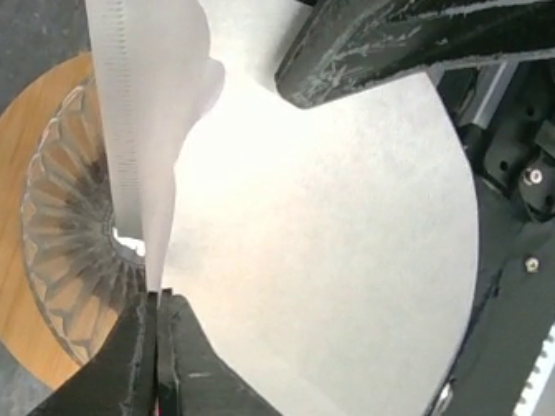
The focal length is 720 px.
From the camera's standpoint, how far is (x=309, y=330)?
0.19 metres

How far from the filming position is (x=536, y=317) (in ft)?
1.55

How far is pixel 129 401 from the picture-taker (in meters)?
0.09

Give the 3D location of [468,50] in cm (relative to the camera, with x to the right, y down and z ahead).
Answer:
(3.8, -3.2, 15.4)

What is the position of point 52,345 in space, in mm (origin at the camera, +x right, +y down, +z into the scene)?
(-69, 42, 210)

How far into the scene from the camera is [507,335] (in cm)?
46.4

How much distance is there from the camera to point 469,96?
0.47 metres

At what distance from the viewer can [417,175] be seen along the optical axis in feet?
0.60

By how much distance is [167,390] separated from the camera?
93 millimetres

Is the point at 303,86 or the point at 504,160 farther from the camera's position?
the point at 504,160

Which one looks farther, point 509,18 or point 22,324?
point 22,324

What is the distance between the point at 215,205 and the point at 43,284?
0.174 feet

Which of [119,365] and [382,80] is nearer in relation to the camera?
[119,365]

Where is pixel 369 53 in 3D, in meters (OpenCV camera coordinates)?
(0.018, -0.032, 0.151)

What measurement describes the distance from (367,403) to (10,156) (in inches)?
4.89

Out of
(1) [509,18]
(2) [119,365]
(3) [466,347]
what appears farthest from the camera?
(3) [466,347]

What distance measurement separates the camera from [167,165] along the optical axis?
0.16 meters

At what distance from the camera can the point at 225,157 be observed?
172mm

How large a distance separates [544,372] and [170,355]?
42.1 cm

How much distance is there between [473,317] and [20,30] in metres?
0.31

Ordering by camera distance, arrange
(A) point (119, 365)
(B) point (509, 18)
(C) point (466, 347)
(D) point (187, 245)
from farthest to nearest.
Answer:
(C) point (466, 347) > (D) point (187, 245) > (B) point (509, 18) > (A) point (119, 365)

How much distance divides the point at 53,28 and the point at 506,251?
0.30 metres

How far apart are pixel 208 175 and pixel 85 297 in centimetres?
4.8
